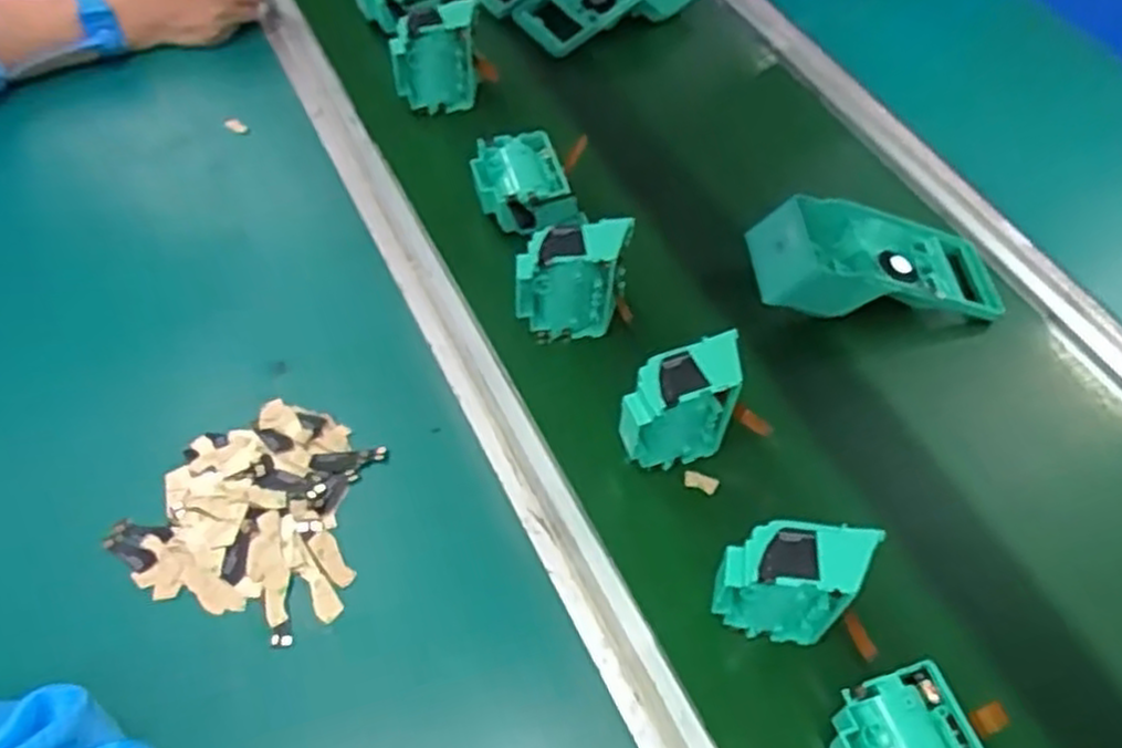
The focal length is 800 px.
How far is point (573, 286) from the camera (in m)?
0.531
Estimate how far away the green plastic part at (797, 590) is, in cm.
43.9
